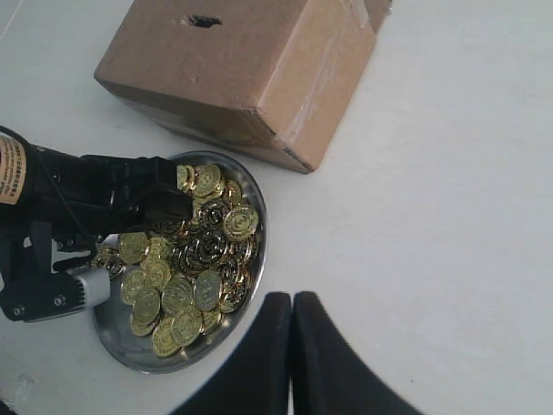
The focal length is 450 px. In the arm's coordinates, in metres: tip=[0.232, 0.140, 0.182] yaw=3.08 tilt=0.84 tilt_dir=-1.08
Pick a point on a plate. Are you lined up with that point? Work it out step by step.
Plate: at (119, 332)
Going straight down, the gripper lands at: (443, 341)
Gap right in the image ≈ -0.284 m
Gap up in the image ≈ 0.008 m
Image right, in the arm's axes = (cos(yaw), sin(yaw)) = (cos(3.08), sin(3.08)) = (-0.998, 0.062)
Image up, in the arm's axes = (-sin(yaw), cos(yaw)) = (-0.062, -0.998)
Move = gap right · image right + gap up · image up = -0.284 · (-0.998, 0.062) + 0.008 · (-0.062, -0.998) = (0.283, -0.026) m
New position = tip + move = (0.232, 0.140) + (0.283, -0.026) = (0.515, 0.114) m
Length of the move = √(0.283² + (-0.026)²) = 0.284 m
Lined up (within 0.02 m)? 0.284 ≥ 0.02, so no
